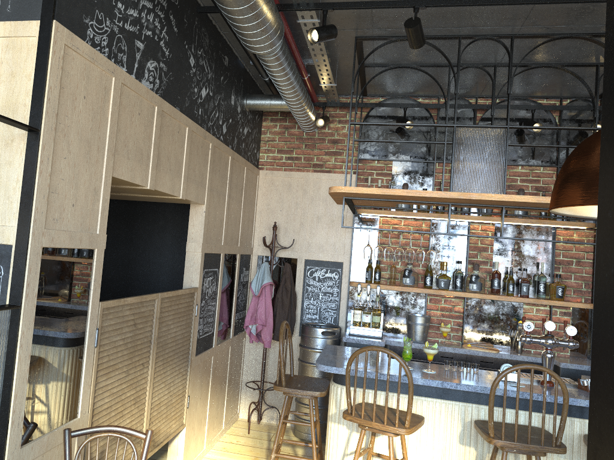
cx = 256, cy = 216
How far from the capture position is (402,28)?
369 cm

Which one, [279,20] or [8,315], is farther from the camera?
[279,20]

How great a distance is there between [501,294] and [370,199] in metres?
1.99

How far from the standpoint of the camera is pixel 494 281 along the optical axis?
4.77m

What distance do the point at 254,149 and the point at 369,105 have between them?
1.19 m

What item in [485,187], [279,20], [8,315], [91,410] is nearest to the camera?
[8,315]

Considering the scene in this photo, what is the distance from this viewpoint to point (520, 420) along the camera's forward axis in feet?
10.8

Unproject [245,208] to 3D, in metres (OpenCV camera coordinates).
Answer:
(-0.11, -0.07, 5.04)

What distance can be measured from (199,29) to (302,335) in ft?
9.42

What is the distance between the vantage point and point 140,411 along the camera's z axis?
3.06 m

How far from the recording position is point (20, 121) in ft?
6.72

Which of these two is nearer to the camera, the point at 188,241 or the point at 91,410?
the point at 91,410

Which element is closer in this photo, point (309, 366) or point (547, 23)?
point (547, 23)

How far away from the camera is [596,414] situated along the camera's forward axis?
343mm

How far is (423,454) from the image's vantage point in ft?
11.2

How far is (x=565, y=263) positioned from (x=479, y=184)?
181cm

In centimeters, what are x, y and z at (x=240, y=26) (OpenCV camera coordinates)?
(-9, -103, 284)

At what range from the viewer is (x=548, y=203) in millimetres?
3294

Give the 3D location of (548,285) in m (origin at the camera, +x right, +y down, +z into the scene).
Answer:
(2.59, 0.61, 4.68)

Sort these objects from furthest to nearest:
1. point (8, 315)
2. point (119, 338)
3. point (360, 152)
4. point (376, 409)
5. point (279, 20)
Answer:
point (360, 152)
point (376, 409)
point (279, 20)
point (119, 338)
point (8, 315)

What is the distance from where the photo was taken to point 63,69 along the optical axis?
213 centimetres

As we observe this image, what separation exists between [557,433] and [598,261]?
126 inches

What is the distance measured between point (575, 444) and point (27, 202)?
11.1 feet
